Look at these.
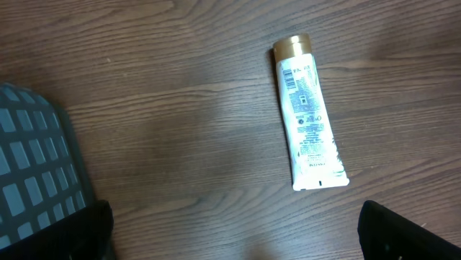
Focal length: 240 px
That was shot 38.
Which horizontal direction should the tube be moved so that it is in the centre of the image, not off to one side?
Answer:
left
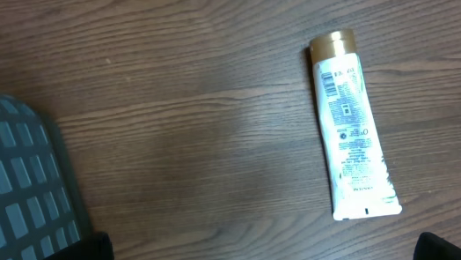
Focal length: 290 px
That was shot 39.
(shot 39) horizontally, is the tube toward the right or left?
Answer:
right
